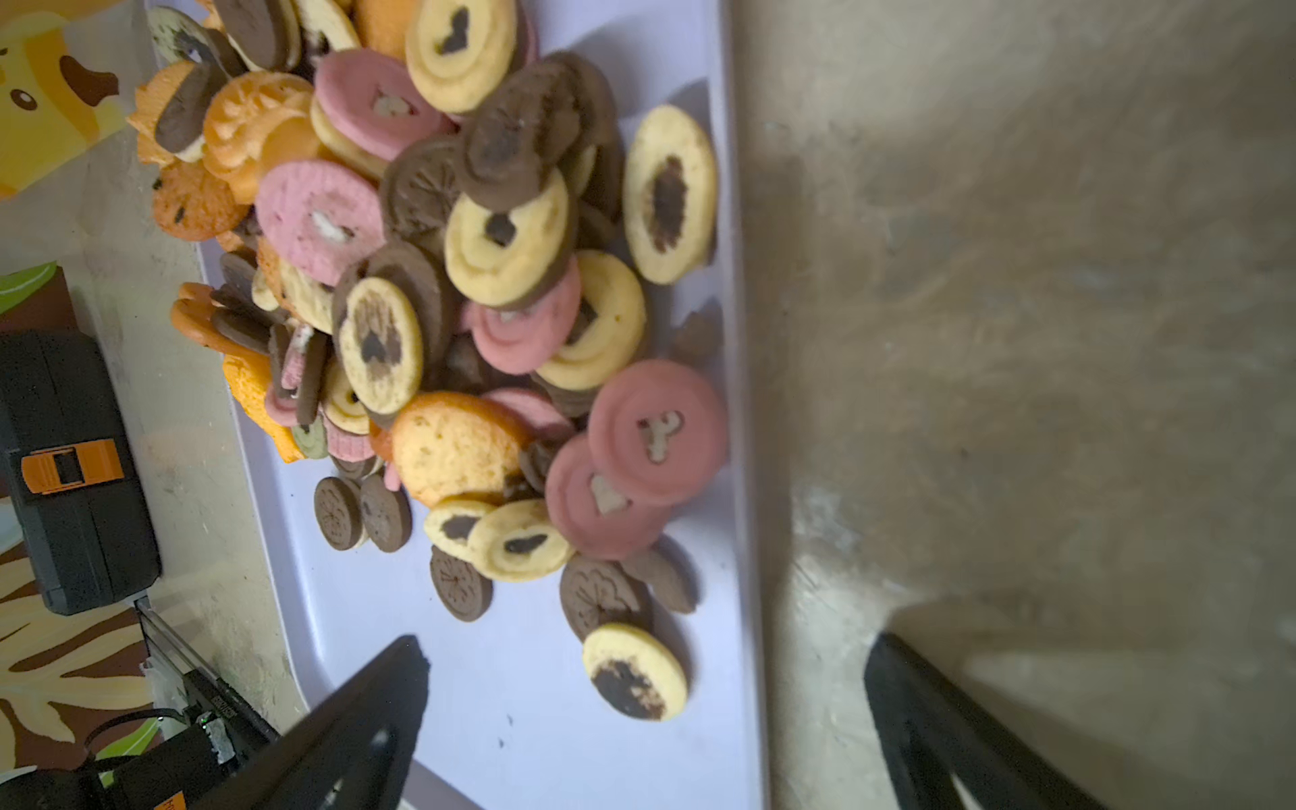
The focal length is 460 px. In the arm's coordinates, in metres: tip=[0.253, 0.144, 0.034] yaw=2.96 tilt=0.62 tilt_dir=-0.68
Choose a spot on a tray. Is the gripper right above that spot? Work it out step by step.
Tray: pixel (524, 740)
Where the gripper would land: (696, 604)
Offset right in the image ≈ -0.069 m
Offset up in the image ≈ -0.077 m
Image right, in the arm's axes = (cos(yaw), sin(yaw)) = (cos(2.96), sin(2.96)) = (-0.984, 0.181)
Image up, in the arm's axes = (-sin(yaw), cos(yaw)) = (-0.181, -0.984)
Move = offset right × image right + offset up × image up = -0.069 × (-0.984, 0.181) + (-0.077) × (-0.181, -0.984) = (0.082, 0.063) m
New position = tip + move = (0.253, 0.144) + (0.082, 0.063) = (0.335, 0.207) m
Length of the move = √(0.082² + 0.063²) = 0.103 m
Lined up (within 0.02 m)? 0.103 ≥ 0.02, so no
